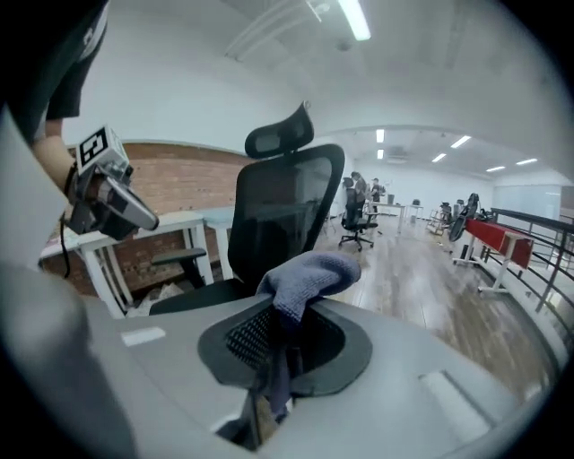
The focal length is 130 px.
How far are the blue cloth seen at (308, 268) and the brick wall seen at (170, 175) from each other (feet)? A rough figure will do. -> 5 ft
How far are the spot at pixel (325, 248) and the spot at pixel (214, 158) from each other (feet)? A rough figure will do. -> 7 ft
How far are the spot at pixel (349, 220) and the spot at pixel (353, 243) from each other (feet)? A rough figure will do. -> 2 ft
How far are the spot at pixel (253, 124) and the spot at pixel (295, 292) from each other (feet)? A rough figure will do. -> 7 ft
Determine whether the spot at pixel (349, 220) is positioned farther from the camera than the brick wall seen at (170, 175). -> yes
The spot at pixel (325, 248) further away than the blue cloth seen at (308, 268)? -> yes
how much deeper in the frame is the spot at pixel (353, 243) than the spot at pixel (253, 124)
Use feet. A rough figure will do. -> 3 ft
which is nearer, the spot at pixel (214, 158) or the spot at pixel (291, 193) -> the spot at pixel (291, 193)
